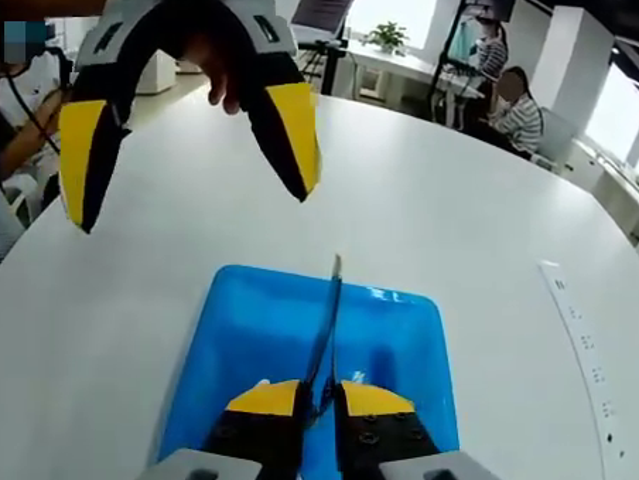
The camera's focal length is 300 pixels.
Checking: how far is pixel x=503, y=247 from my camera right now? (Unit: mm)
311
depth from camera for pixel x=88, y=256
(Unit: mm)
193
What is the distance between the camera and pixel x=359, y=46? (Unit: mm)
2412
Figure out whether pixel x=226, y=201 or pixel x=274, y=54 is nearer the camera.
pixel x=274, y=54
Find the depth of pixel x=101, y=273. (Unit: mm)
185
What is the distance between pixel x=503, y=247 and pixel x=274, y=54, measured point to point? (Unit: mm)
325
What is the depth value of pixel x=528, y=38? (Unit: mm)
2564
